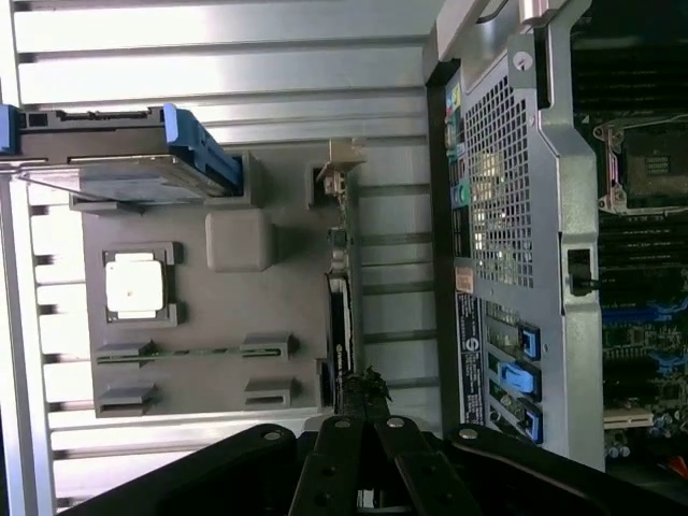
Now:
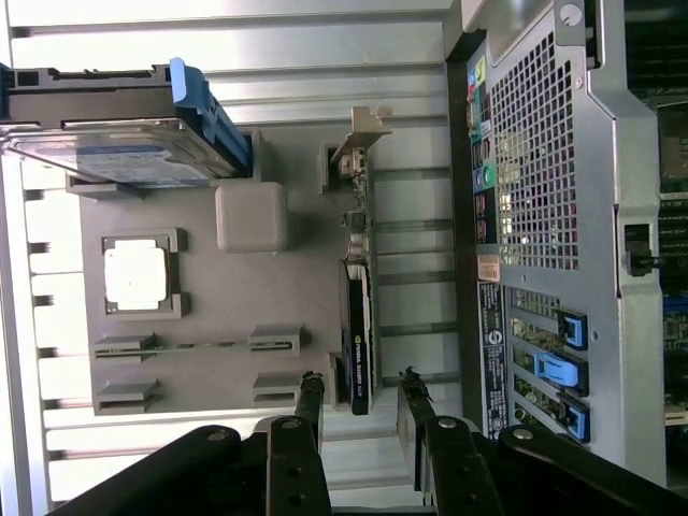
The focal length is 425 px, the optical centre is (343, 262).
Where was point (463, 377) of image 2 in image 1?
[442, 382]
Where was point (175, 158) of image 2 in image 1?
[170, 183]
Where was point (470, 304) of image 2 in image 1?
[448, 313]
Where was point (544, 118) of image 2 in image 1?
[506, 148]
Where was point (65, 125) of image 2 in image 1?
[70, 160]
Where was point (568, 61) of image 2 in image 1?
[523, 100]
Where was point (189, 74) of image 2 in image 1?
[181, 117]
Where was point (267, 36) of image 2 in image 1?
[258, 60]
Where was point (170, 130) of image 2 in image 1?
[164, 163]
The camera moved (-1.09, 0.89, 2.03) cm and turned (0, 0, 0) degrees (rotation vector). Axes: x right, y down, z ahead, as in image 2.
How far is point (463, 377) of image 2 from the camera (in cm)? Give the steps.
Match in image 1: (442, 382)
Lens distortion: small
With the camera's turn undone = (442, 382) rotated by (0, 0, 0) degrees = (442, 382)
Disparity in x = 442 − 463 = -21 px
Pixels from centre = 442 − 343 = 99 px
Depth = (focal length × move right − pixels from centre × move ahead) / disparity = (425 × (-1.09) − 99 × 2.03) / (-21) = (-463.25 − 200.97) / (-21) = -664.22 / (-21) = 31.6 cm
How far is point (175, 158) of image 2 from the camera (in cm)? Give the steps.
Match in image 1: (170, 183)
Lens distortion: small
With the camera's turn undone = (170, 183) rotated by (0, 0, 0) degrees = (170, 183)
Disparity in y = 183 − 158 = 25 px
Pixels from centre = 183 − 262 = -79 px
Depth = (focal length × move down − pixels from centre × move ahead) / disparity = (425 × 0.89 − (-79) × 2.03) / 25 = (378.25 − (-160.37)) / 25 = 538.62 / 25 = 21.5 cm
